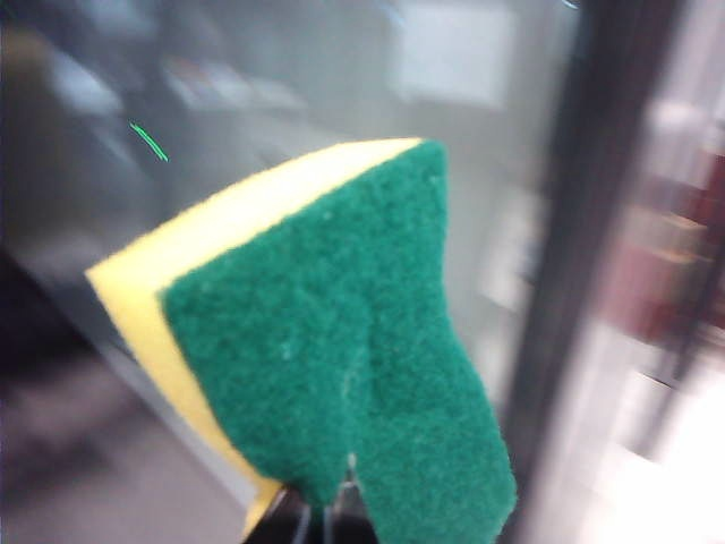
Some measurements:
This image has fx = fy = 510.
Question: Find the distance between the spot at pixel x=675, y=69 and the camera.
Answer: About 0.387 m.

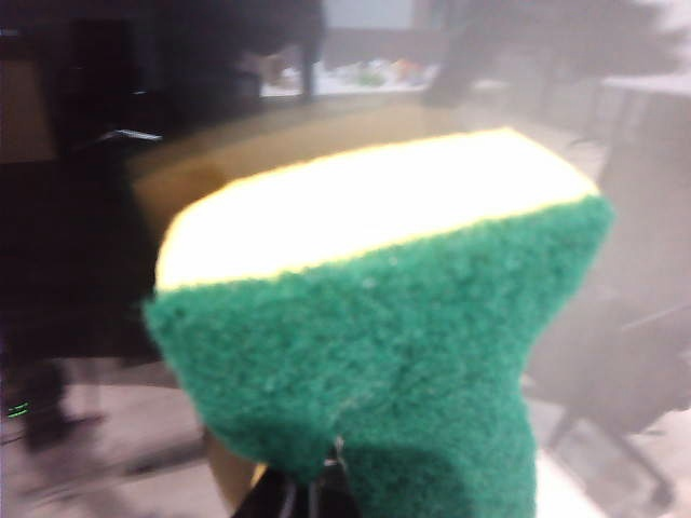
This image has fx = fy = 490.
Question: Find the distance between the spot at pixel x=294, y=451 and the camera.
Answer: About 0.093 m.

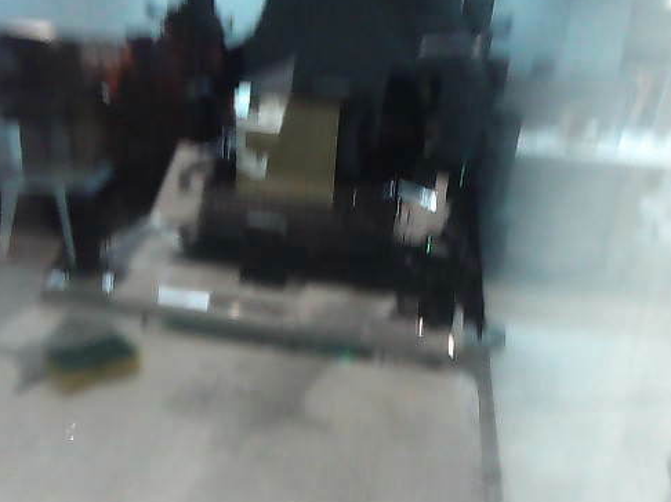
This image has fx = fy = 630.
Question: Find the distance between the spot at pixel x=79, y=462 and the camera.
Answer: About 0.653 m.

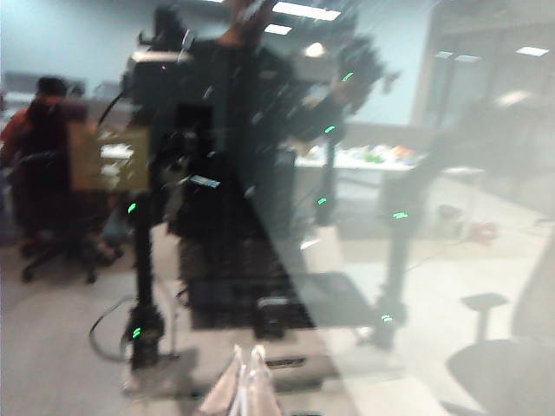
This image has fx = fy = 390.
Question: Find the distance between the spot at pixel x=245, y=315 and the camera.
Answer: About 1.088 m.

